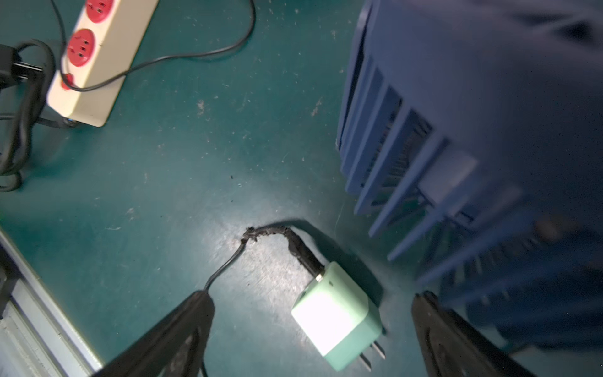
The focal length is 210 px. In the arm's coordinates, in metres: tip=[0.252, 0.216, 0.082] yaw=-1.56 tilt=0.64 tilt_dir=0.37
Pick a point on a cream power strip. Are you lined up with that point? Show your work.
Cream power strip: at (111, 24)
Where the gripper would land if lowered straight down: (325, 278)
Gap right in the image ≈ -0.213 m
Gap up in the image ≈ 0.210 m
Image right, in the arm's axes = (cos(yaw), sin(yaw)) = (cos(-1.56), sin(-1.56)) = (0.011, -1.000)
Image up, in the arm's axes = (-sin(yaw), cos(yaw)) = (1.000, 0.011)
Move = gap right × image right + gap up × image up = -0.213 × (0.011, -1.000) + 0.210 × (1.000, 0.011) = (0.208, 0.215) m
Target = tip + move = (0.252, 0.216) + (0.208, 0.215) = (0.460, 0.431) m
Distance to move = √(0.208² + 0.215²) = 0.299 m
Lined up (within 0.02 m)? 0.299 ≥ 0.02, so no
